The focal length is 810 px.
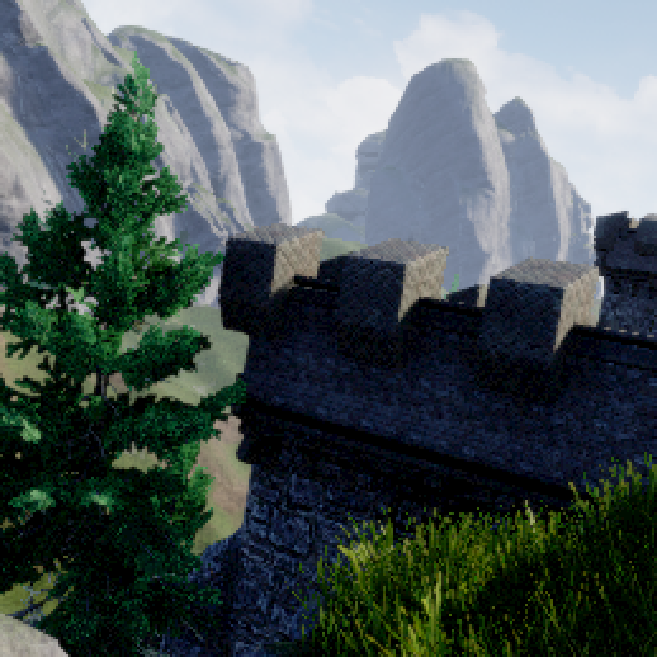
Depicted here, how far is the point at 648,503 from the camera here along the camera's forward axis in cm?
539

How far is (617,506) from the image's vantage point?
551 cm

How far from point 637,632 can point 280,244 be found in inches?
500

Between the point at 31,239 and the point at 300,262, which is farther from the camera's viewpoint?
the point at 300,262

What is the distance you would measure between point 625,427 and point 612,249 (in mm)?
32123

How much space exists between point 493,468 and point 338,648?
846 cm

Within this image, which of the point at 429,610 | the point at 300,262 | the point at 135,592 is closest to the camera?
the point at 429,610

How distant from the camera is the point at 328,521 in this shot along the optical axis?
15973mm

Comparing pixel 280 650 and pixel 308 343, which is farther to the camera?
pixel 308 343

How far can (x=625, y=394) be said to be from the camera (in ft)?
38.6

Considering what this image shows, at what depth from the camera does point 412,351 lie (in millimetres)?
14416

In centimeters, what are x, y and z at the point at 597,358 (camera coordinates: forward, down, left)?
(1205, 47, -418)

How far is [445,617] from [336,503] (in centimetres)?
1113

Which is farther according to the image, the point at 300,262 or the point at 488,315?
the point at 300,262

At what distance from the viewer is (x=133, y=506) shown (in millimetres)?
15015

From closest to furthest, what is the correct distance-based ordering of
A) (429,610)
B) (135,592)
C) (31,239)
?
(429,610) < (135,592) < (31,239)

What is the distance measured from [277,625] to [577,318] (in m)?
8.90

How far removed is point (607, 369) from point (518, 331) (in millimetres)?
1516

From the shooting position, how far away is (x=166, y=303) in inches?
606

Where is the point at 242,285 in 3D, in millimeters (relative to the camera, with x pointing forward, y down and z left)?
(16464, -785, 1519)

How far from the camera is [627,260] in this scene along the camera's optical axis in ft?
134

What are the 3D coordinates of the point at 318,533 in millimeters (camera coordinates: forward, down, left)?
(16115, 4067, 125)

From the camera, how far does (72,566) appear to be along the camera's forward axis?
14251 millimetres
